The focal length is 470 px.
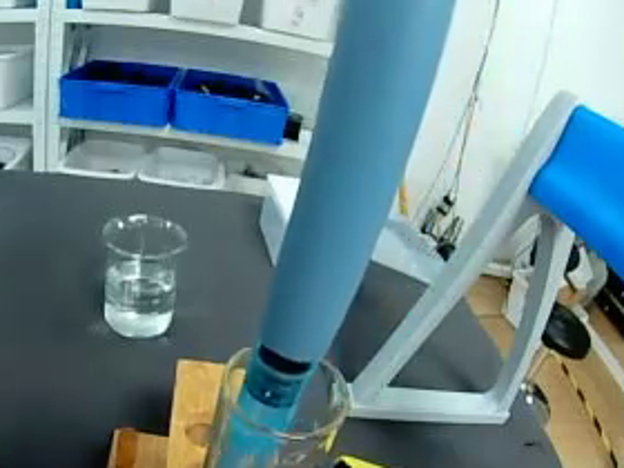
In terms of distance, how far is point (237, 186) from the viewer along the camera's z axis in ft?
6.71

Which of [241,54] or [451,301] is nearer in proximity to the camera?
[451,301]

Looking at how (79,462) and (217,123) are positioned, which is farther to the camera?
(217,123)

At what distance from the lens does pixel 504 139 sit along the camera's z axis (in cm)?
259.0

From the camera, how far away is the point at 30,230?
1.476 ft

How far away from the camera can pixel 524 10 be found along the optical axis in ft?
7.39

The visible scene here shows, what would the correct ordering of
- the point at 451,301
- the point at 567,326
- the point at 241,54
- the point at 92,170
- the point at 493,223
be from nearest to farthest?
the point at 493,223
the point at 451,301
the point at 567,326
the point at 92,170
the point at 241,54

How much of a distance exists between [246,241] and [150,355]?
22.8cm

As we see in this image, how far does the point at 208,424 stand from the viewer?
0.657 feet

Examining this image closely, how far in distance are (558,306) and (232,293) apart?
1.64 metres

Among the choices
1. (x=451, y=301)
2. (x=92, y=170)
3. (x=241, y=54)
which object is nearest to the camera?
(x=451, y=301)

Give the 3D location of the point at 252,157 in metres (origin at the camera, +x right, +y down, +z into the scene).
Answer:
(-0.276, -0.374, 2.268)

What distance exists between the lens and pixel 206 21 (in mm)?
1508

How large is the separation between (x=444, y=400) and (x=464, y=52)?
2.32 metres

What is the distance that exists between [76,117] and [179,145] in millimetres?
651

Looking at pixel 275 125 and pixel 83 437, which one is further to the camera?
pixel 275 125

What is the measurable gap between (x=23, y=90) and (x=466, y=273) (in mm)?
1965

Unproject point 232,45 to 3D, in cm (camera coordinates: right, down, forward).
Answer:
(-32.6, -90.6, 211.8)

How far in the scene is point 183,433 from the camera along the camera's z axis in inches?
7.55

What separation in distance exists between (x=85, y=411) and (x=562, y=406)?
208.6cm

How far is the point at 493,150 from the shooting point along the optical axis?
8.570 ft

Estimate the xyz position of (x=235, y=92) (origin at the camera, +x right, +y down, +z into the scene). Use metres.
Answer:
(-0.315, -0.638, 2.036)

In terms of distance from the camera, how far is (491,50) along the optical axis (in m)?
2.33
